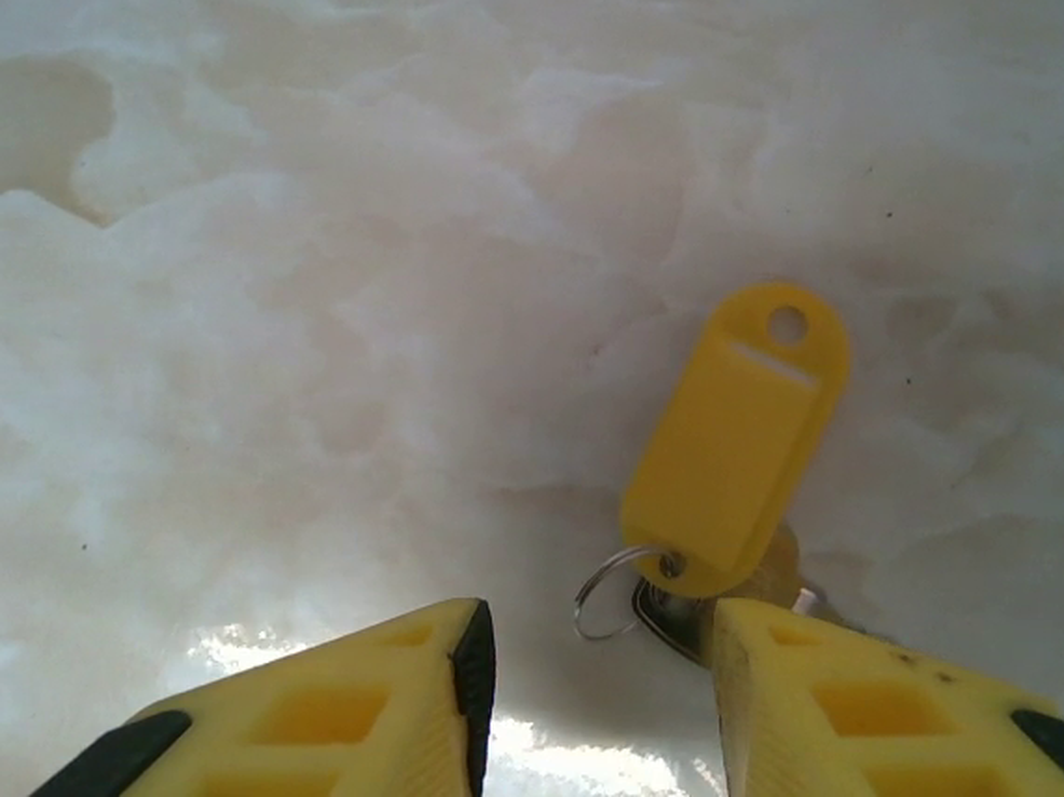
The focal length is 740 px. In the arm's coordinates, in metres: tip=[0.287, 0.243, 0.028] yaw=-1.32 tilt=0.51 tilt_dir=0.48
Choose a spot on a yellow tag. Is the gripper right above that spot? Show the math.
Yellow tag: at (731, 447)
Where the gripper would land: (616, 593)
Gap right in the image ≈ 0.018 m
Gap up in the image ≈ 0.022 m
Image right, in the arm's axes = (cos(yaw), sin(yaw)) = (cos(-1.32), sin(-1.32)) = (0.248, -0.969)
Image up, in the arm's axes = (-sin(yaw), cos(yaw)) = (0.969, 0.248)
Move = gap right × image right + gap up × image up = 0.018 × (0.248, -0.969) + 0.022 × (0.969, 0.248) = (0.026, -0.012) m
Target = tip + move = (0.287, 0.243) + (0.026, -0.012) = (0.313, 0.231) m
Length of the move = √(0.026² + (-0.012)²) = 0.029 m
Lined up (within 0.02 m)? 0.029 ≥ 0.02, so no
